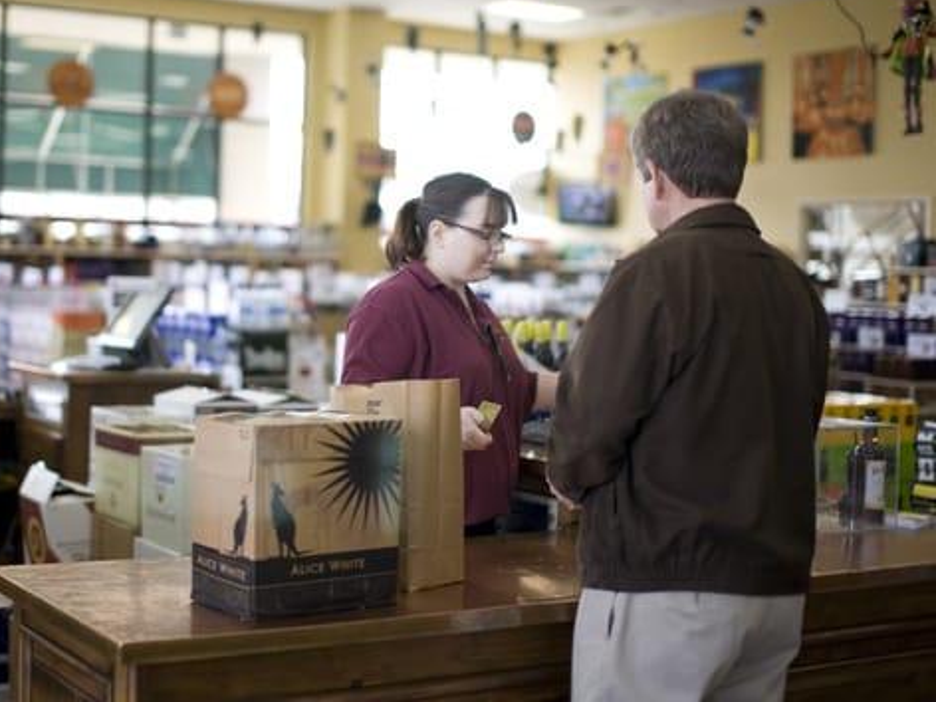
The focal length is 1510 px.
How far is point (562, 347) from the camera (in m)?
5.051
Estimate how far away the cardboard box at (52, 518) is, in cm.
509.0
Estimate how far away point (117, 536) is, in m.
4.832
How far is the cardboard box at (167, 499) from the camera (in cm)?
446.5
